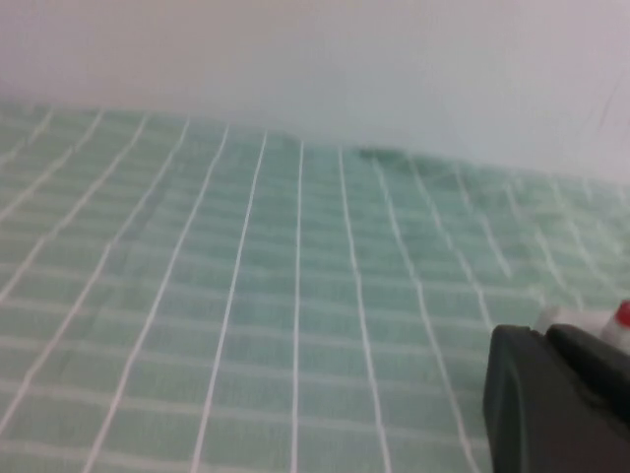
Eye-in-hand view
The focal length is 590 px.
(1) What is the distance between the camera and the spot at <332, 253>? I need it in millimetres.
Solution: 501 mm
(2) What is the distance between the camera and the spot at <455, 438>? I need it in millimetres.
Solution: 331 mm
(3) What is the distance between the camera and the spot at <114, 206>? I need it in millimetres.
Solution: 527 mm
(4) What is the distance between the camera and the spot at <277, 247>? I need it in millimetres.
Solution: 500 mm
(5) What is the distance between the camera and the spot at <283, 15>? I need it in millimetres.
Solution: 676 mm
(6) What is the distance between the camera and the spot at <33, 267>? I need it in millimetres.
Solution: 427 mm
